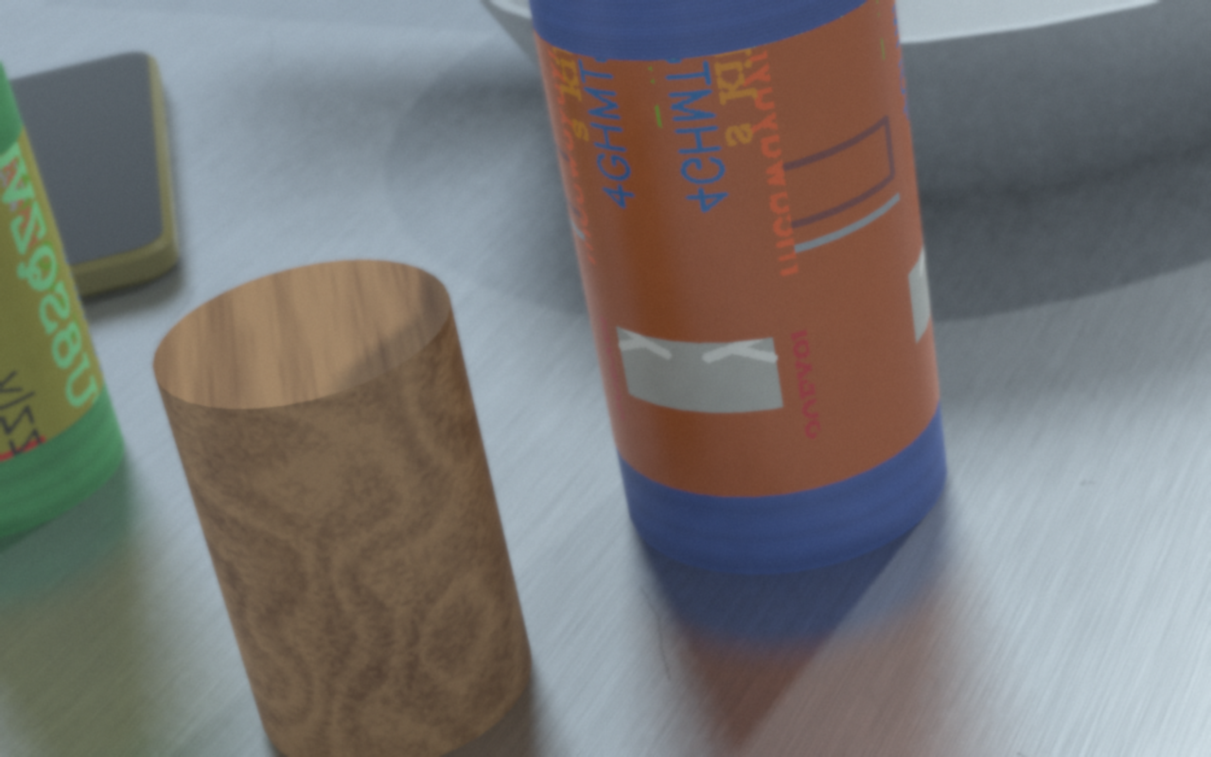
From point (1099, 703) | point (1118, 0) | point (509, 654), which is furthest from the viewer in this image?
point (1118, 0)

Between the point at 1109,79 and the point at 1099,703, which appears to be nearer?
the point at 1099,703

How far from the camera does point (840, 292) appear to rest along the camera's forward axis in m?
0.336

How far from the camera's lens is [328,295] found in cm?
32.7

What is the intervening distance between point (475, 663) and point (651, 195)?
2.92 inches

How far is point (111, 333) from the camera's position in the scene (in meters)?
0.478

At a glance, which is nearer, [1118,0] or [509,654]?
[509,654]

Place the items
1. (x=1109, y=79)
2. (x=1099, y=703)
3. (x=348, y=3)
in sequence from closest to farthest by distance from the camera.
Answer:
(x=1099, y=703) < (x=1109, y=79) < (x=348, y=3)

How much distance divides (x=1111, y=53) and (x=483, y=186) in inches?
5.95

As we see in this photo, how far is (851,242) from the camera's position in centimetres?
33.4

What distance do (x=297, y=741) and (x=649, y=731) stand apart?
0.053 meters

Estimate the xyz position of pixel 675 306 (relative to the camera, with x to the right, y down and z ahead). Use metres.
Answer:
(0.011, -0.011, 0.337)

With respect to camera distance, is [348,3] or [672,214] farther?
[348,3]

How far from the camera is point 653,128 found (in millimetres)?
322

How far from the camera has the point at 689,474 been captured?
0.353 m

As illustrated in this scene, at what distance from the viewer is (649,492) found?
0.363 meters

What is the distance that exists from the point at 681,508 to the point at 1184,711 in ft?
0.286

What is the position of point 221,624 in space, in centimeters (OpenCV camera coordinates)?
(-6.4, 4.1, 37.2)

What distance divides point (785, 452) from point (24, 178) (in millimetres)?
149

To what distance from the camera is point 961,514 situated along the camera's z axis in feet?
1.193

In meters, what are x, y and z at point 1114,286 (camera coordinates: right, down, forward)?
(0.096, -0.017, 0.421)

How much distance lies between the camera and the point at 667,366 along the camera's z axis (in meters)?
0.344

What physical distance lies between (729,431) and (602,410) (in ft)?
0.232
